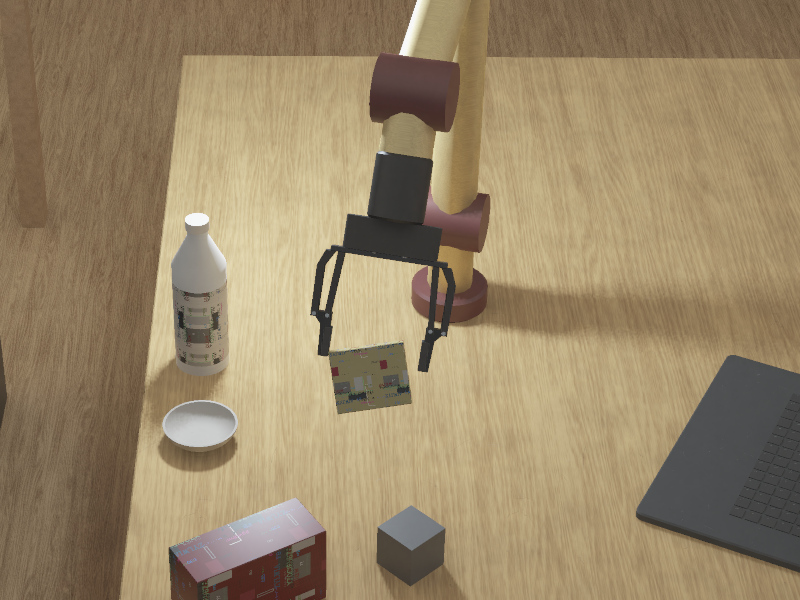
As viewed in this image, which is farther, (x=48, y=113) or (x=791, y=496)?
(x=48, y=113)

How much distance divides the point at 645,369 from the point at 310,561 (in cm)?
62.0

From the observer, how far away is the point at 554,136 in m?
3.037

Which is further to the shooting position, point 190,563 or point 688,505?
point 688,505

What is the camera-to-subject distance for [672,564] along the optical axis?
88.12 inches

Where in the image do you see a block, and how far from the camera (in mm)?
(410,545), 2173 mm

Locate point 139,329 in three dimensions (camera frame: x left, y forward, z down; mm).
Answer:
(512, 3822, 58)

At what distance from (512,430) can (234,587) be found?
494 mm

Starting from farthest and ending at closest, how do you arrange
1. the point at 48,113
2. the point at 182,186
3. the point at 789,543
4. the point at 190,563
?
the point at 48,113 > the point at 182,186 > the point at 789,543 > the point at 190,563

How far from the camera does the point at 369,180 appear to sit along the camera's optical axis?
2915mm

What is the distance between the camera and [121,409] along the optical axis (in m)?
3.613

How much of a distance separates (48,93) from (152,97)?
246mm

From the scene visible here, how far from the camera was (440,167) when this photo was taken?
2514 millimetres

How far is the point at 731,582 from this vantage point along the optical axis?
2.216m

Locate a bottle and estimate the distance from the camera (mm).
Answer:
(200,301), 2441 mm

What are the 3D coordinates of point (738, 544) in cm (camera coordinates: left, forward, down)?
(-39.2, 225.1, 28.3)

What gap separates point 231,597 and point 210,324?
478 mm

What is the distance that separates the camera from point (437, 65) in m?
2.134

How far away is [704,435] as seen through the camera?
2415 mm
